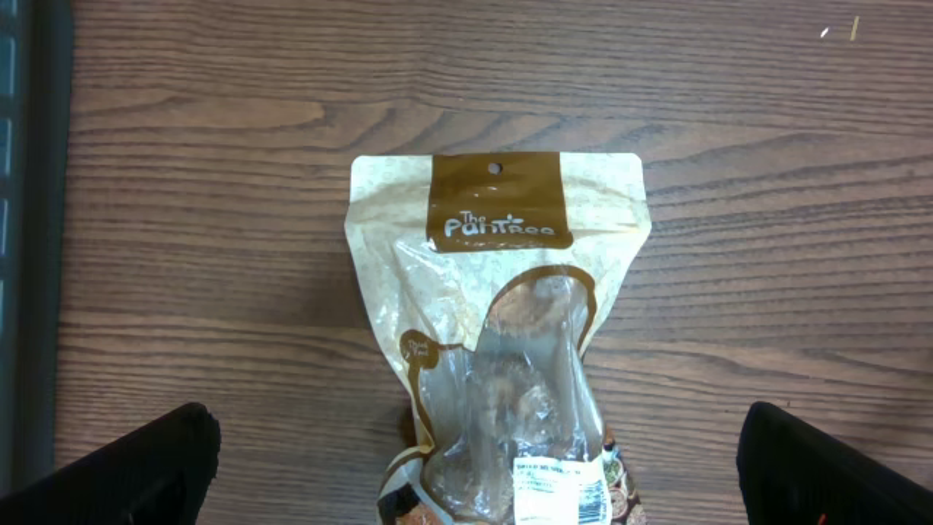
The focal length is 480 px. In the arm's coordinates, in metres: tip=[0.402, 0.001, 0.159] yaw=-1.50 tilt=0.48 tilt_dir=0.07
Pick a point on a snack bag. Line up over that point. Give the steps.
Snack bag: pixel (497, 238)
Spot straight below the gripper: (465, 339)
Error right in the picture ~ 0.016 m
Error up in the picture ~ 0.049 m
Picture right, in the arm's axes = (cos(yaw), sin(yaw)) = (cos(-1.50), sin(-1.50)) = (0.071, -0.997)
Picture up, in the arm's axes = (-sin(yaw), cos(yaw)) = (0.997, 0.071)
Move = error right * picture right + error up * picture up = 0.016 * (0.071, -0.997) + 0.049 * (0.997, 0.071) = (0.050, -0.012) m
Goal = tip + move = (0.402, 0.001) + (0.050, -0.012) = (0.452, -0.011) m
Distance to move = sqrt(0.050**2 + (-0.012)**2) = 0.051 m
Lined up to begin with (within 0.02 m)? 0.051 >= 0.02, so no
